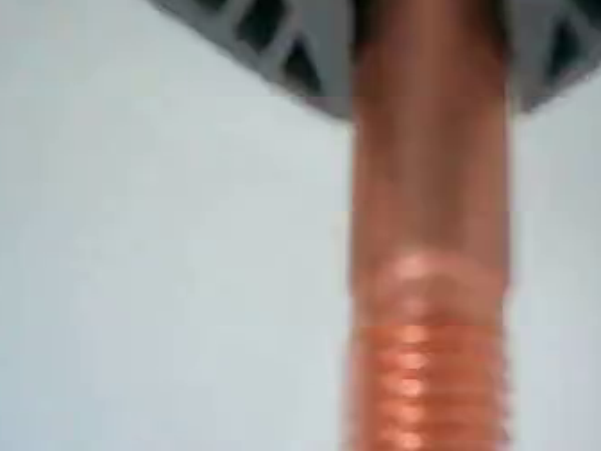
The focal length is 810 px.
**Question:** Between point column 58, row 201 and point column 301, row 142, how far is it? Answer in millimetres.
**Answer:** Approximately 54 millimetres.

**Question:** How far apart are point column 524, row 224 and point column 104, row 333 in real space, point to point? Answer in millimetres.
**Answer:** Approximately 97 millimetres.

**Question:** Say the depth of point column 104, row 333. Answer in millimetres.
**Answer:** Approximately 185 millimetres.

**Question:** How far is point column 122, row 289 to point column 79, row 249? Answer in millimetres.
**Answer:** Approximately 13 millimetres.

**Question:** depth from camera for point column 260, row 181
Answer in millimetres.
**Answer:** Approximately 174 millimetres.

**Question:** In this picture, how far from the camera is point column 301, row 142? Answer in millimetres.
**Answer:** Approximately 172 millimetres.

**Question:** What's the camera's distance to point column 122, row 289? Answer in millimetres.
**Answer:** Approximately 181 millimetres.

